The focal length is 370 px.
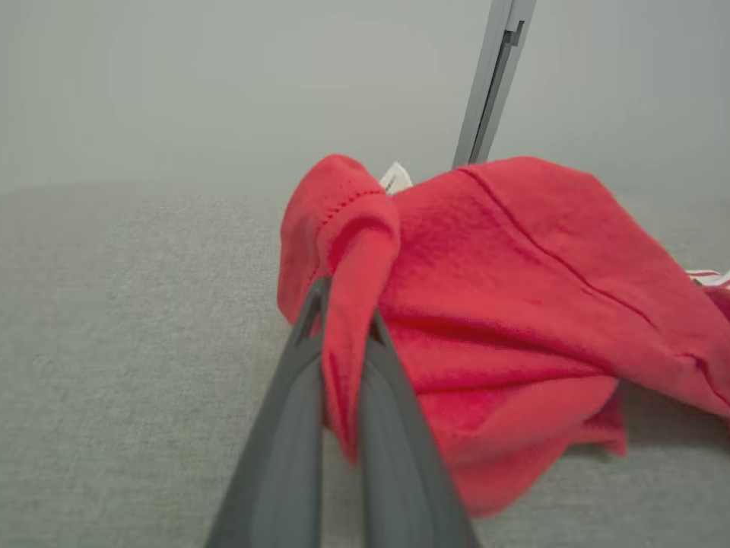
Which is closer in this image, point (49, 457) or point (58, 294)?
point (49, 457)

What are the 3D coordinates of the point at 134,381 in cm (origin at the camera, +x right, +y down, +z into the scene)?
(-11.0, 5.2, 17.3)

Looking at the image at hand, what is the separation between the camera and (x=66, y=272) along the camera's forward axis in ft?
0.760

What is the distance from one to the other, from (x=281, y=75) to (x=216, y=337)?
19.77 inches

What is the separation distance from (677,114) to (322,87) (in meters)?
0.620

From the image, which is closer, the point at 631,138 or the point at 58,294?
the point at 58,294

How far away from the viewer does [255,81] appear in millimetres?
562

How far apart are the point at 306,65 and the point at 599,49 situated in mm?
459

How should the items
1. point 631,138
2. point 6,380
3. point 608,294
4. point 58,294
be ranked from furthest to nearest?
point 631,138 → point 58,294 → point 6,380 → point 608,294

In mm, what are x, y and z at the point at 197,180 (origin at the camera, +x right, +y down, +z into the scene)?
(-305, -170, 656)

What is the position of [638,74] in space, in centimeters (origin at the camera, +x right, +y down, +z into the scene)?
(44.7, -32.7, 60.4)

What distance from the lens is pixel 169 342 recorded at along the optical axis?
0.192 meters

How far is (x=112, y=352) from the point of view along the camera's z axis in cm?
18.4

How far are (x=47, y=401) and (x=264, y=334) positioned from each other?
102 mm

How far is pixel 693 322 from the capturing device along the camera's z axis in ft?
0.448

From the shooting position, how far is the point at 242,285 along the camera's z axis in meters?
0.230

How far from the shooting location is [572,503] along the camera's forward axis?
15.0cm

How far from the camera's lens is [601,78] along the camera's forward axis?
60.5 centimetres

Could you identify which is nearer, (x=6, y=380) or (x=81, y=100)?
(x=6, y=380)

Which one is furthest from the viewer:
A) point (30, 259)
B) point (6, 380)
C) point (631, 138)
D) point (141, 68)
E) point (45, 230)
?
point (631, 138)

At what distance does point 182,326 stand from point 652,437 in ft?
0.782

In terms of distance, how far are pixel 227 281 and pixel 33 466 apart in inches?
4.96

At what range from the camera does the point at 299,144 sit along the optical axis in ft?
2.069
